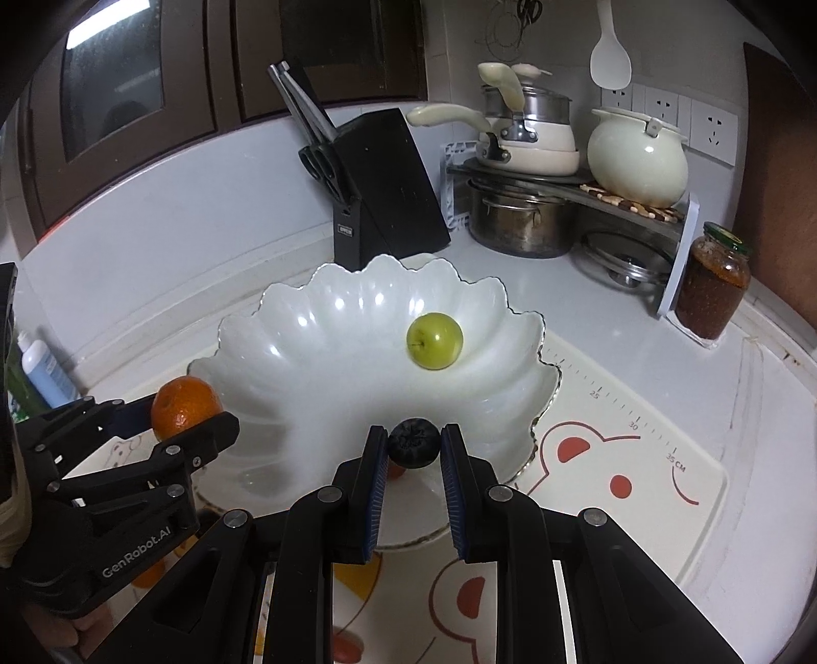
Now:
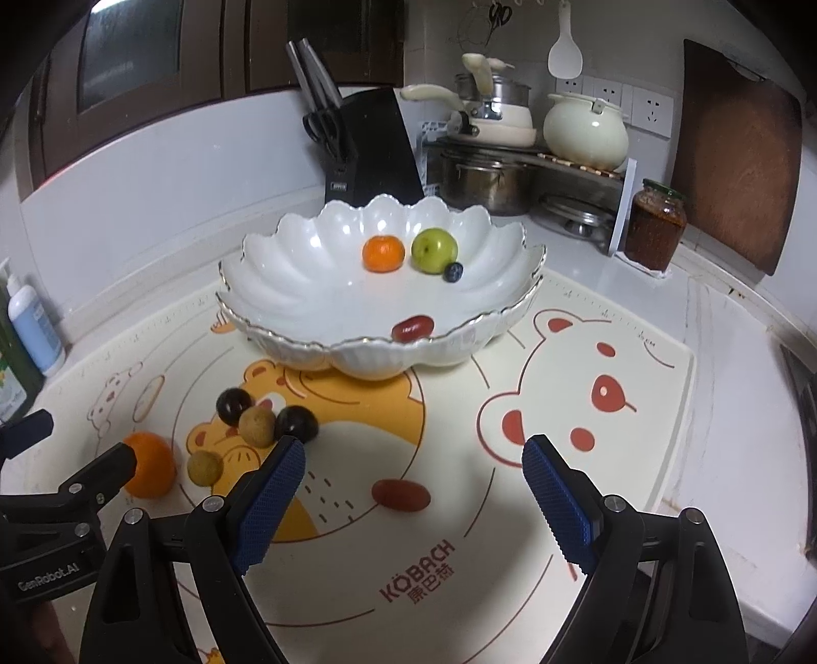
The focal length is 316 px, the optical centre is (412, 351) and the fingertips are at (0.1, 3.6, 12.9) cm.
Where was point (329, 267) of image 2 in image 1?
[318, 352]
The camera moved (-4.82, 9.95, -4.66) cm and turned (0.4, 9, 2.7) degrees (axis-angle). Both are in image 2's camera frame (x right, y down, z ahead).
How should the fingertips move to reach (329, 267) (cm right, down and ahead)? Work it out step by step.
Match in image 1: (318, 352)
Lens distortion: small
Without the rotation = (318, 352) rotated by (-0.4, -9, -2.7) degrees = (261, 360)
Disparity in y = 360 - 267 = 93 px
Pixels from centre = 360 - 351 = 9 px
Depth = (focal length · move down - pixels from centre · move ahead) / disparity = (316 · 9.95 - 9 · (-4.66)) / 93 = (3144.2 - (-41.94)) / 93 = 3186.14 / 93 = 34.3 cm
Right of the camera ≈ -9.6 cm
Down from the camera ≈ -9.5 cm
Offset = (right, down, depth) - fingertips = (-9.6, -9.5, 34.3) - (0.1, 3.6, 12.9) = (-9.7, -13.1, 21.4) cm
If I closed now, would that point be between the fingertips? no
